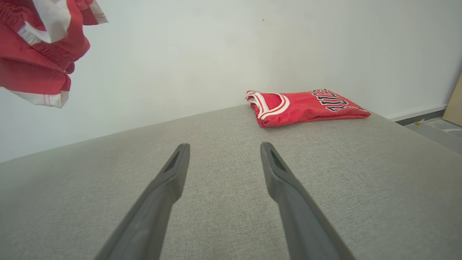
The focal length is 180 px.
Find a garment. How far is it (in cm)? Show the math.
Location: (284, 108)
Opposite edges: (253, 108), (359, 106)
Span in pixels = √((359 − 253)² + (108 − 106)²) = 106 px
Actual span ≈ 20.6 cm
Distance = focal length × actual span ÷ span in pixels = 180 × 20.6 ÷ 106 = 35.0 cm
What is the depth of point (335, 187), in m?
0.206
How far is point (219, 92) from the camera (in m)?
0.624
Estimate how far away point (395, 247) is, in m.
0.146
